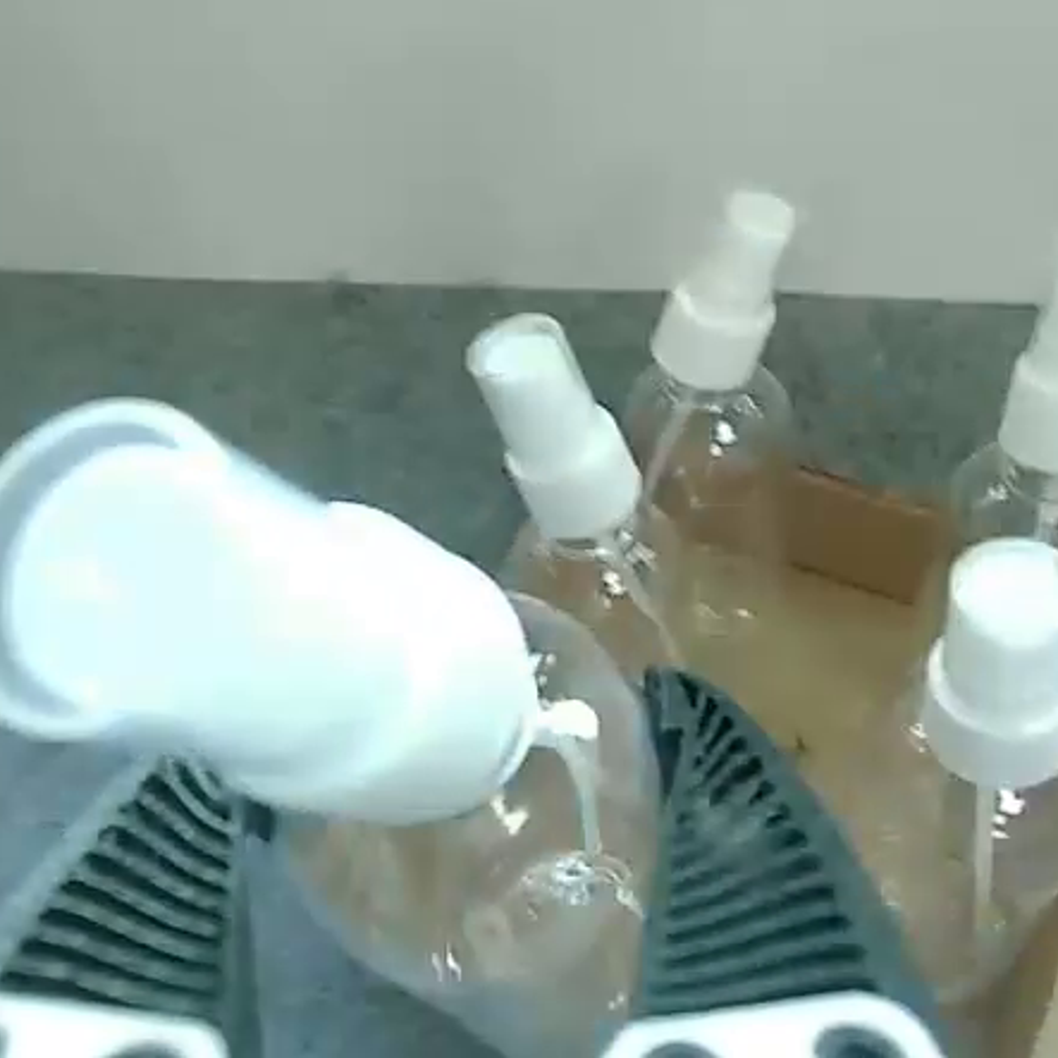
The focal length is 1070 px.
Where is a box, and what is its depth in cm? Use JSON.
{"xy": [865, 550], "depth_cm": 29.9}
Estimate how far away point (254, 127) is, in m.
0.405
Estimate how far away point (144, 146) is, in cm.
42.5
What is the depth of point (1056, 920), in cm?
22.7
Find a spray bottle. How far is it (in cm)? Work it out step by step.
Location: (705, 419)
Endpoints: (626, 412), (789, 415)
Size in the image = √((789 - 626)² + (415 - 412)²) = 163 px
Physical size ≈ 3.8 cm
Distance = focal length × physical size / size in the image = 1070 × 3.8 / 163 = 24.9 cm
